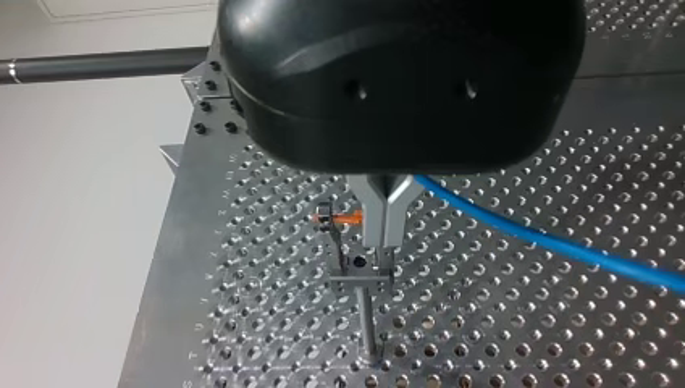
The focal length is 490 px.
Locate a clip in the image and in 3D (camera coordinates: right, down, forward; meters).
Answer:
(361,280), at (0.006, 0.033, 0.227)

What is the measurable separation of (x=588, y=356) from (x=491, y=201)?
134 millimetres

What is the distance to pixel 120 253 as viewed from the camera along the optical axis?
126.6cm

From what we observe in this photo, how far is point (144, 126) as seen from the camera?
1.501 meters

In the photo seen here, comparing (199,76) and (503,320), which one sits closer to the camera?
(503,320)

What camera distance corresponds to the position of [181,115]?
1.510m

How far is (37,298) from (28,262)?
12.1 cm

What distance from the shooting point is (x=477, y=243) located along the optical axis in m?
0.374

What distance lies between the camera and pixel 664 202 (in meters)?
0.379

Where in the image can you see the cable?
(558, 246)

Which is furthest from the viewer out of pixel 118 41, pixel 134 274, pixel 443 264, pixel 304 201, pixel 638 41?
pixel 118 41

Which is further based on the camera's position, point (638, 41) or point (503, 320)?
point (638, 41)

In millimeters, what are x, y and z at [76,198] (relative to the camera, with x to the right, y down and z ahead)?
(-759, -31, 1380)

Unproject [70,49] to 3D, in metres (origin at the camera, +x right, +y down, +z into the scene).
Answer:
(-0.963, -0.555, 1.707)

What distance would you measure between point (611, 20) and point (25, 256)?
1.399 m

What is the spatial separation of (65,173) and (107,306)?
1.583 feet

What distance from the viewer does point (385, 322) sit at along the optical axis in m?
0.343

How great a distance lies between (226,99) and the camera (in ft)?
1.609

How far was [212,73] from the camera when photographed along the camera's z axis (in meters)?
0.513
